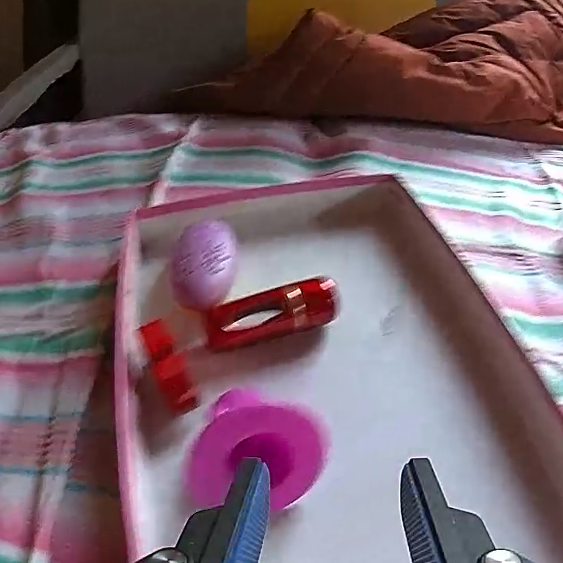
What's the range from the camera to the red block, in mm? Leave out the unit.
202
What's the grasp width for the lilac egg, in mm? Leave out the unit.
37
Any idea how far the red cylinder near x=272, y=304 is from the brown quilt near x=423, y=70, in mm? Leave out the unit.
308
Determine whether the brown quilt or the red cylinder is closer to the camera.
red cylinder
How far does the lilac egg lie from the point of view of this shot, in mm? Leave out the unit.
244
